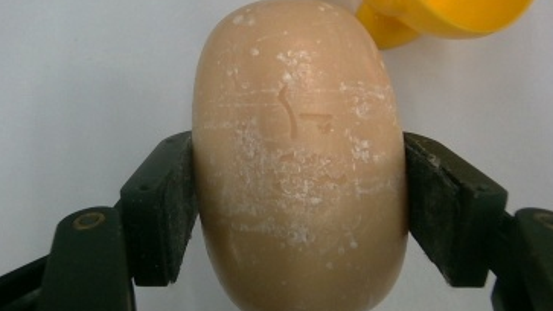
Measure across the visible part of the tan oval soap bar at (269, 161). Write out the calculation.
True size ~ 5.3 cm
Edges: (195, 168), (403, 151)
Apparent size = sqrt((403 - 195)**2 + (168 - 151)**2) = 209 px
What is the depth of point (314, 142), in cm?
7.3
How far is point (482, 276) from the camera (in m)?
0.07
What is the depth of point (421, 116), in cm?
16.0
